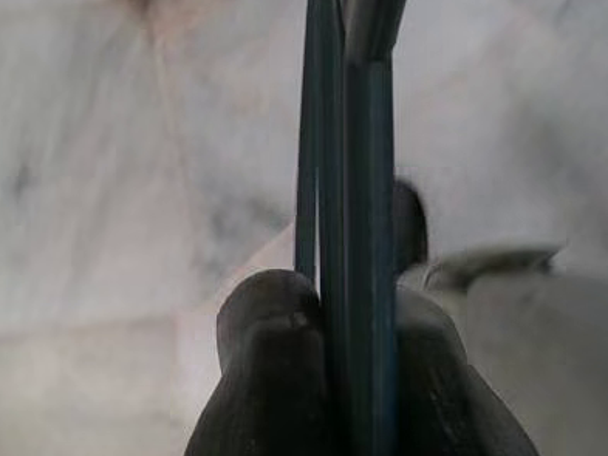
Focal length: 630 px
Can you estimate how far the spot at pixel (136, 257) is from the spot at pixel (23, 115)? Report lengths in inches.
7in
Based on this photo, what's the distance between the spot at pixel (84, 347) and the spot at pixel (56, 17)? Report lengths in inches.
13in
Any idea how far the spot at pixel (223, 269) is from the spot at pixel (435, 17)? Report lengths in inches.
13in
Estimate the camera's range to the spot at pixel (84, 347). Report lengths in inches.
25in
